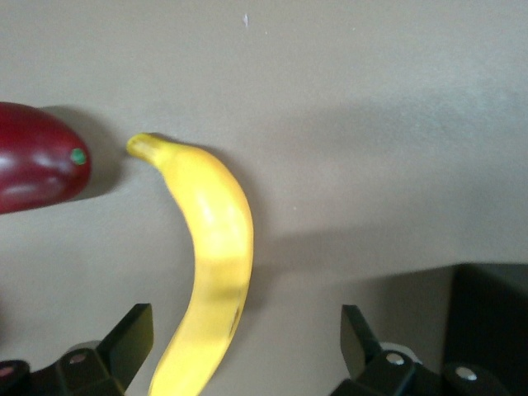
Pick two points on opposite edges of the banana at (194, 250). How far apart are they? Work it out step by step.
Real size ≈ 15.4 cm
Endpoints: (185, 144), (207, 380)
Size in the image = sqrt((207 - 185)^2 + (380 - 144)^2) = 237 px
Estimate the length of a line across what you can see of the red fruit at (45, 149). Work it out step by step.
Real size ≈ 5.3 cm
Endpoints: (45, 112), (45, 205)
Size in the image = 205 - 112 = 93 px
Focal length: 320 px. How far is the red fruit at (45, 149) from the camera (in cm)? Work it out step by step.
Distance = focal length * real size / size in the image = 320 * 5.3 / 93 = 18.2 cm
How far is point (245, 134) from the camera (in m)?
0.212
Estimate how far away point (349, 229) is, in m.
0.221
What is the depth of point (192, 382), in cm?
20.6
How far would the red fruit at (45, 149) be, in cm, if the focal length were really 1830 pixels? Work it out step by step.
Distance = focal length * real size / size in the image = 1830 * 5.3 / 93 = 104.3 cm
